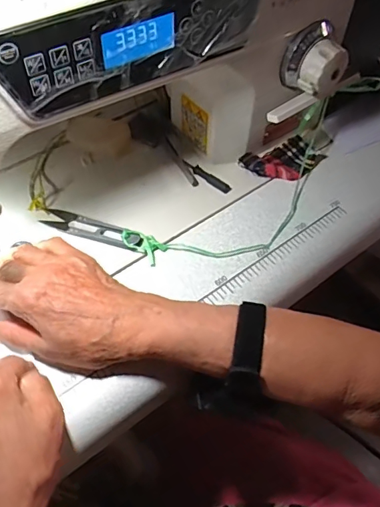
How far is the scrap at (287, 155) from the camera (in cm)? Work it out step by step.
Opposite edges: (239, 163), (325, 156)
Actual size ~ 9.2 cm
Size in pixels = sqrt((325 - 239)**2 + (163 - 156)**2) = 86 px
Focal length ~ 460 px
Depth = focal length * actual size / size in pixels = 460 * 9.2 / 86 = 49.2 cm
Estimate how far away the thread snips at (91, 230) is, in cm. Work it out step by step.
Opposite edges: (45, 212), (142, 242)
Actual size ~ 9.5 cm
Size in pixels = sqrt((142 - 45)**2 + (242 - 212)**2) = 102 px
Depth = focal length * actual size / size in pixels = 460 * 9.5 / 102 = 42.8 cm
